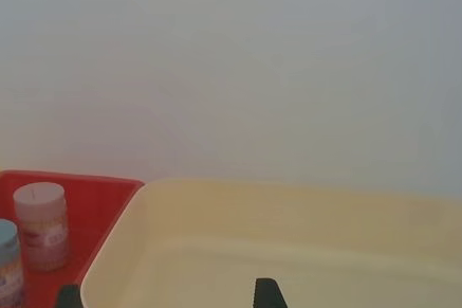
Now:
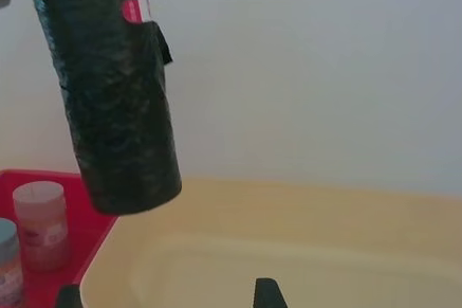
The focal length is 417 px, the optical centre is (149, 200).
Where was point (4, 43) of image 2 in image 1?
[5, 45]
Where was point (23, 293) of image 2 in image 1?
[24, 294]
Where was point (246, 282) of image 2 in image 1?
[246, 282]
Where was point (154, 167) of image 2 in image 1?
moved
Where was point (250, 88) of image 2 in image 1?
[249, 89]
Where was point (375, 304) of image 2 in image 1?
[375, 305]
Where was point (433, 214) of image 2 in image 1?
[433, 215]
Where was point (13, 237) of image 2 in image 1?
[13, 238]
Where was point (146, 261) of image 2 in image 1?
[146, 263]
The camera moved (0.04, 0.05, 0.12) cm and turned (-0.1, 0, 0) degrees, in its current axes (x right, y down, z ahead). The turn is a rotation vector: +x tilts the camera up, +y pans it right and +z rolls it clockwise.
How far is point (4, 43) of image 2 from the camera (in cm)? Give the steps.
In image 1: (5, 45)
Lens distortion: small
Corrected for the turn = (5, 45) rotated by (0.1, 0, 0) degrees = (5, 44)
Parallax in x = 5 - 4 = 1 px, too small to triangulate
Depth ≈ 50.0 cm
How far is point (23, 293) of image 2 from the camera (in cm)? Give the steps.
In image 1: (24, 294)
Lens distortion: small
Corrected for the turn = (24, 294) rotated by (0.1, 0, 0) degrees = (24, 293)
Parallax in x = 24 - 23 = 1 px, too small to triangulate
Depth ≈ 35.6 cm
